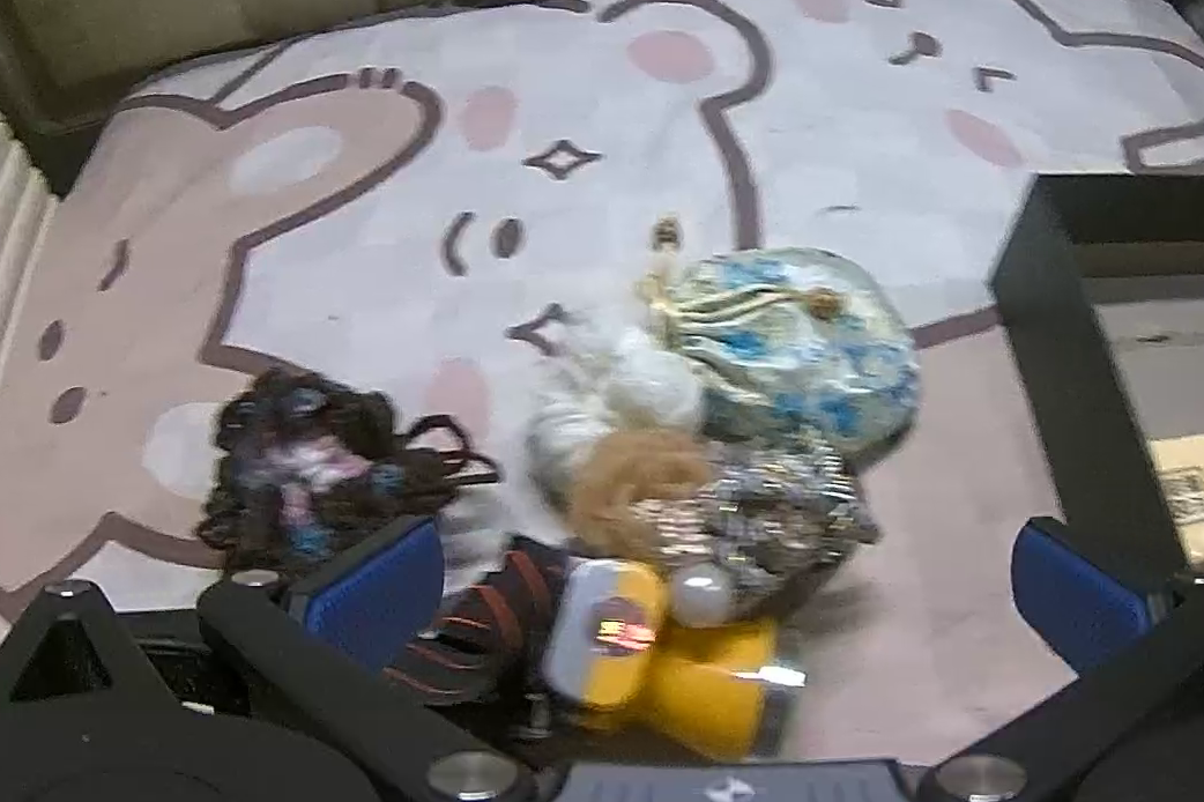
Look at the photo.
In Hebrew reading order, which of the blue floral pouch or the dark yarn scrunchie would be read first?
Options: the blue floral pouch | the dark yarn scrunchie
the blue floral pouch
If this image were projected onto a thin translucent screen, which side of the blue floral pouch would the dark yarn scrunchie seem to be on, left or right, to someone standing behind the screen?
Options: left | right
right
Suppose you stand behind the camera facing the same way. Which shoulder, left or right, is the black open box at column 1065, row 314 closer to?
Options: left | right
right
